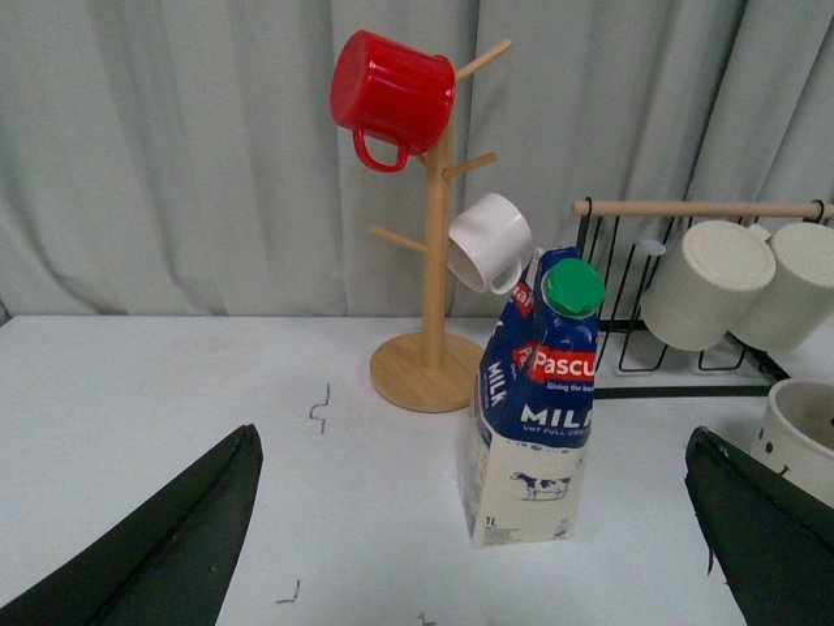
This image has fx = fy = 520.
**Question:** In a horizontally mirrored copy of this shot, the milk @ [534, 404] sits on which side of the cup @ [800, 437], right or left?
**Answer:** right

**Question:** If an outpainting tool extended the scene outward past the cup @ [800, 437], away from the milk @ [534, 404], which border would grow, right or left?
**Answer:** right

